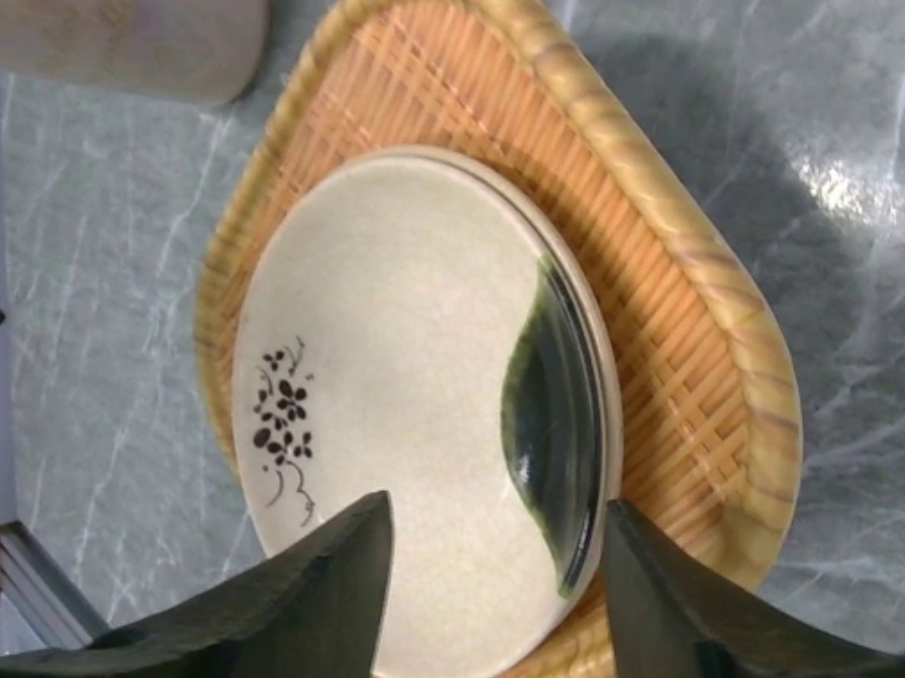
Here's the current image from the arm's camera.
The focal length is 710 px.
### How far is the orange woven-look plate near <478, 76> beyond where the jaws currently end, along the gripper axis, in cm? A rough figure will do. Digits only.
10

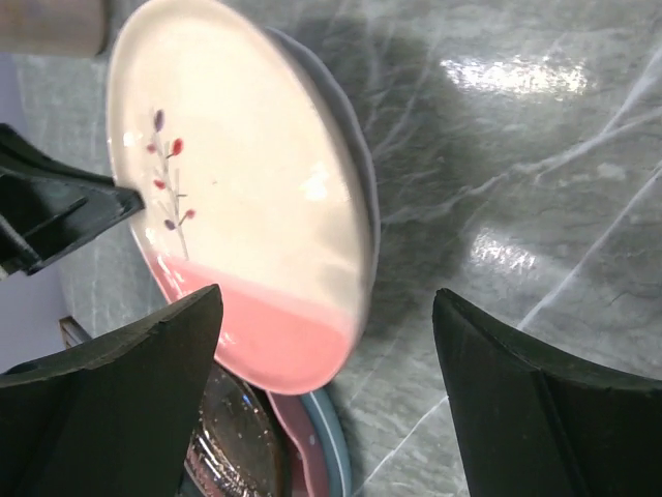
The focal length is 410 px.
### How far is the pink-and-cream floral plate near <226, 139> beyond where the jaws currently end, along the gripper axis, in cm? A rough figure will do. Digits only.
9

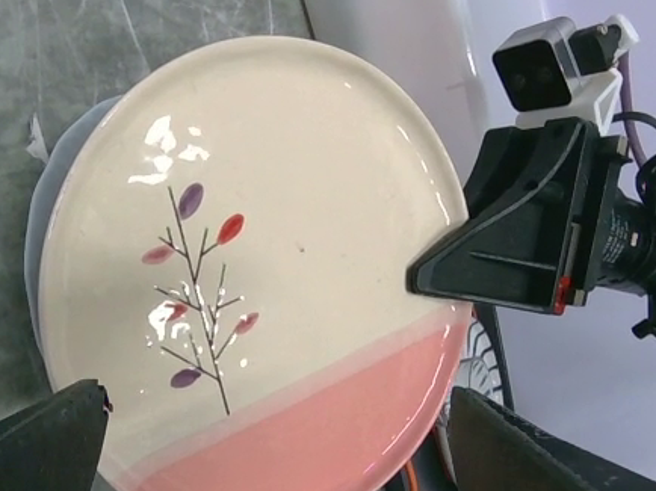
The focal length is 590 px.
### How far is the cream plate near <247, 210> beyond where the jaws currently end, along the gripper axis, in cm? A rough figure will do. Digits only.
11

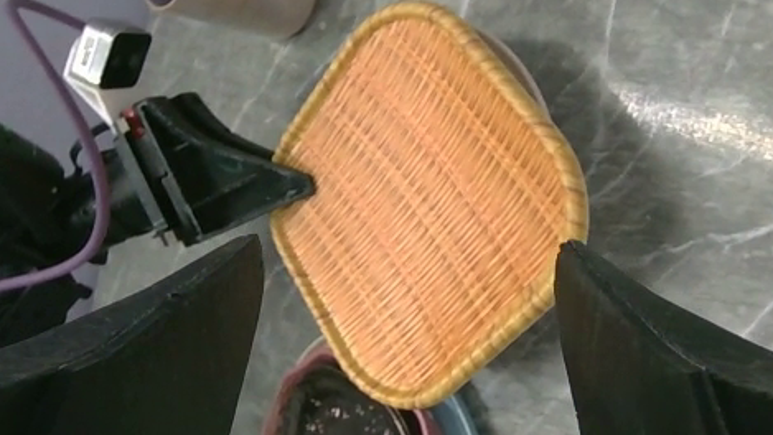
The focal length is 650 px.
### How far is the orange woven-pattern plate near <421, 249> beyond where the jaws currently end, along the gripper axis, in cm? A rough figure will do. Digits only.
12

